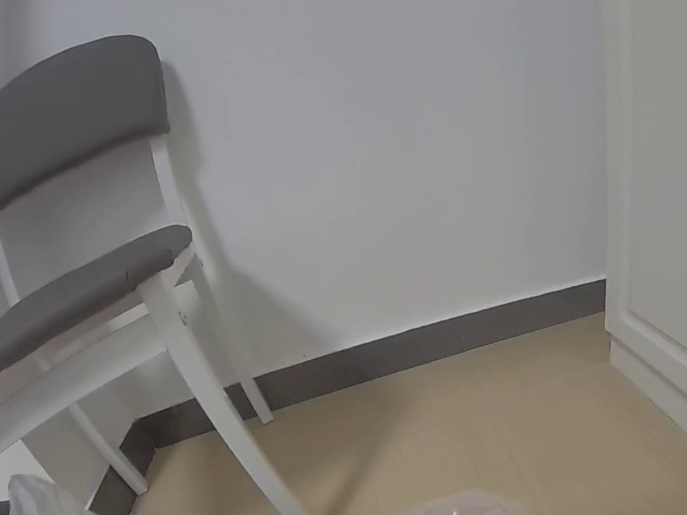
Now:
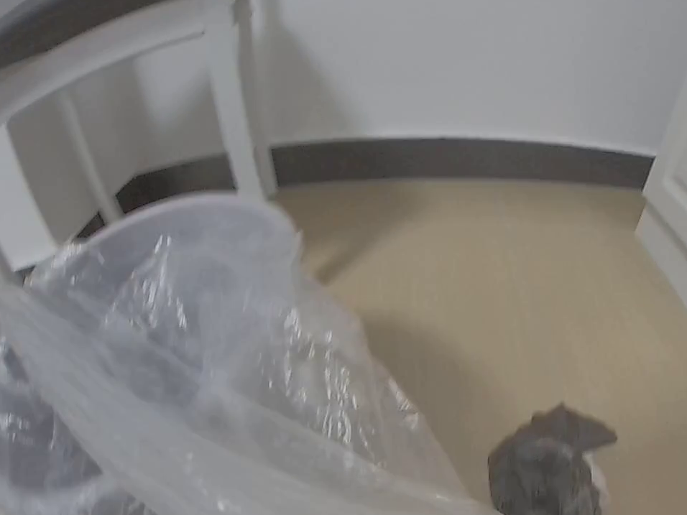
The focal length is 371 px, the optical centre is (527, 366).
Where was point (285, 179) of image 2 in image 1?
[277, 404]
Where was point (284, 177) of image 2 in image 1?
[275, 403]
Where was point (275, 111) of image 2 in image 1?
[249, 346]
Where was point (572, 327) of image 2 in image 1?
[581, 492]
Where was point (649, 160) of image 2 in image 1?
[601, 285]
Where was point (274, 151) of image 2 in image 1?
[259, 381]
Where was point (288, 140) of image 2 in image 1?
[269, 369]
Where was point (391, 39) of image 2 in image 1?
[336, 257]
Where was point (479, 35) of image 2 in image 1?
[414, 230]
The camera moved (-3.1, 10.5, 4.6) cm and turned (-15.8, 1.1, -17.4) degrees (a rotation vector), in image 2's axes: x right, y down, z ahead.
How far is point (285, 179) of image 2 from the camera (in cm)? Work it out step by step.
In image 1: (277, 404)
Lens distortion: too large to triangulate
Depth by eye ≈ 63.9 cm
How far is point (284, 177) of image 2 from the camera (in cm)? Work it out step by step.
In image 1: (275, 403)
Lens distortion: too large to triangulate
Depth by eye ≈ 63.7 cm
